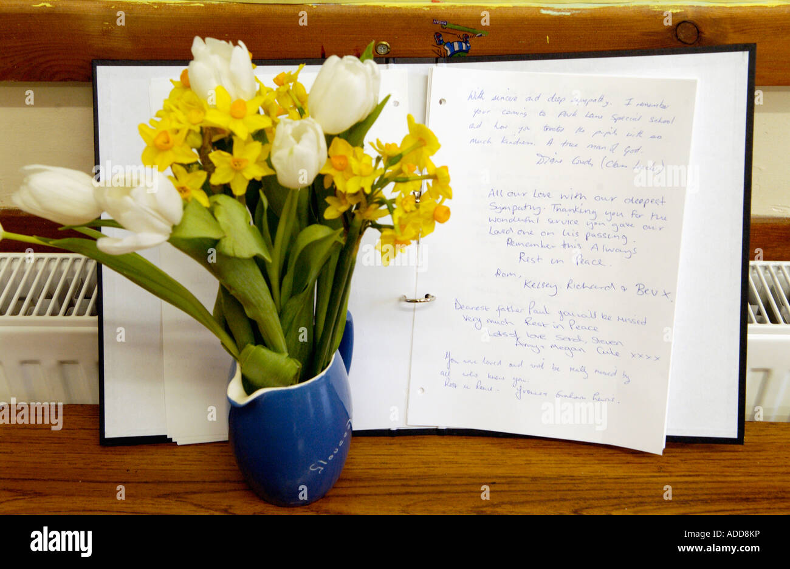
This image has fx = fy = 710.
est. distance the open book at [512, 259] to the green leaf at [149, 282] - 28.9 centimeters.
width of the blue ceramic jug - 9.7 centimeters.
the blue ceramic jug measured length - 14.0 centimeters.
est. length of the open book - 54.7 centimeters.
